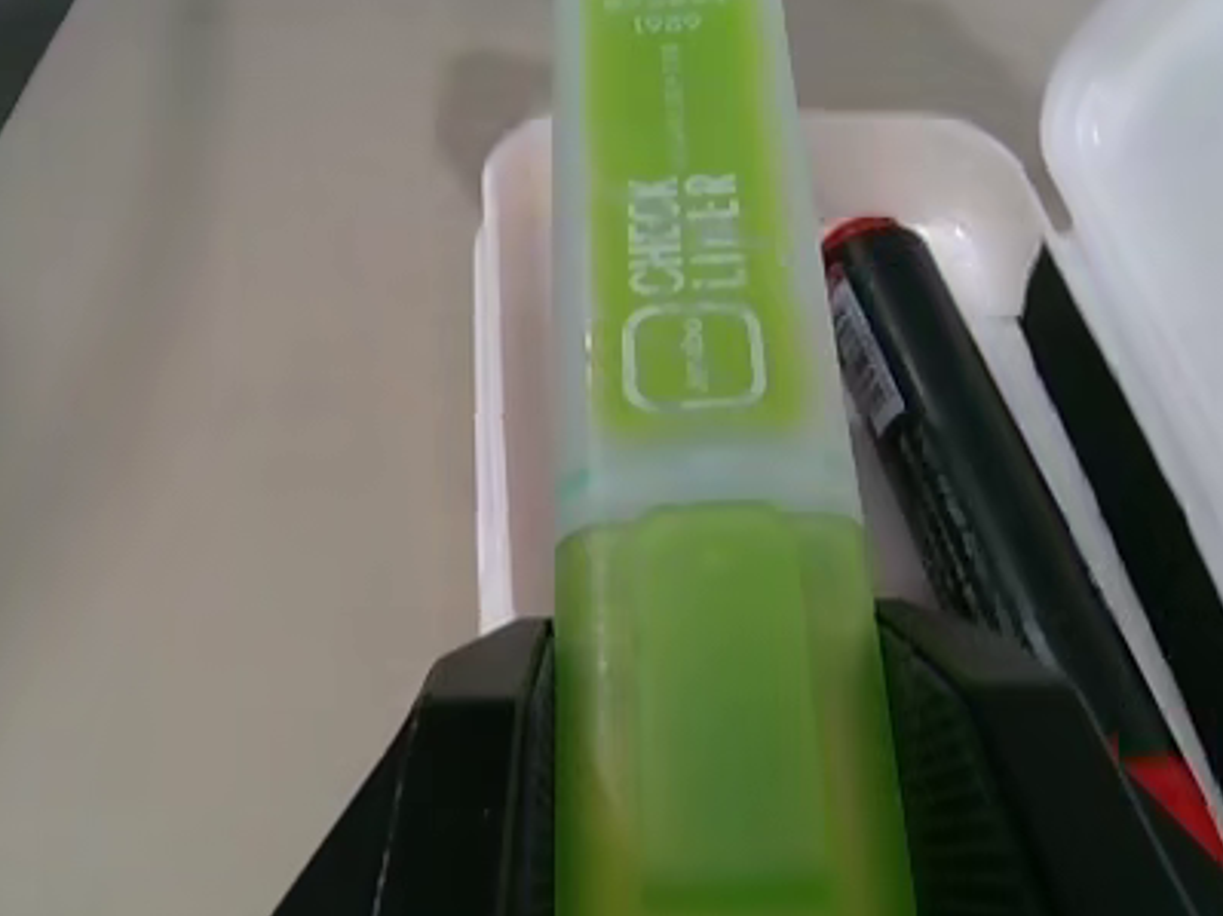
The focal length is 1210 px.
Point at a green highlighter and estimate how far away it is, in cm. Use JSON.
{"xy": [727, 834], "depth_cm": 8.3}
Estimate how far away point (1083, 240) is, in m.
0.194
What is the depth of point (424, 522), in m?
0.183
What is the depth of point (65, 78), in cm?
25.8
